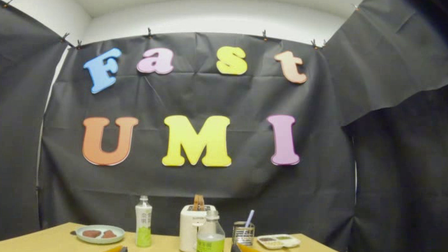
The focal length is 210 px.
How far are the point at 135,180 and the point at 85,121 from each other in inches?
19.30

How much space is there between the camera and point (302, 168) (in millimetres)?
971

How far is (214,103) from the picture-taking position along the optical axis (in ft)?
3.593

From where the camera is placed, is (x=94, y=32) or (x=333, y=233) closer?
(x=333, y=233)

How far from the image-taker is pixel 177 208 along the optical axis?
2.774 feet

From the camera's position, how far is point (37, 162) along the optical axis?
2.543ft

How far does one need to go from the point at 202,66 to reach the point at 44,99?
3.246ft

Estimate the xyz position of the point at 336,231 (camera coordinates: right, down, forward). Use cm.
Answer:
(62.5, 55.7, 81.0)

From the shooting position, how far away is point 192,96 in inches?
43.06

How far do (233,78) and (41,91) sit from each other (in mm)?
1154

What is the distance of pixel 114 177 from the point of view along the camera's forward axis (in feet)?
2.808

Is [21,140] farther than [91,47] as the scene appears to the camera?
No

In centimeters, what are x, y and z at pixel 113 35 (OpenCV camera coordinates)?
(-84.5, -94.1, 139.8)

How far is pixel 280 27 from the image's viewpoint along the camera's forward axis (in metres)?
1.494

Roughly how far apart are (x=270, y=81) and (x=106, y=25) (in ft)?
5.301

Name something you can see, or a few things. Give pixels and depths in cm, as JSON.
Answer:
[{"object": "straw", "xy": [250, 216], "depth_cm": 72.4}, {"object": "white toaster", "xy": [193, 227], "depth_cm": 57.0}, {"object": "small tray", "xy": [278, 242], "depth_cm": 63.4}, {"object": "green label", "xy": [210, 251], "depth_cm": 34.0}]

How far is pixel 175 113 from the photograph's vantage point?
1.046 metres

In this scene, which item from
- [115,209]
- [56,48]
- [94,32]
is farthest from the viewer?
[94,32]
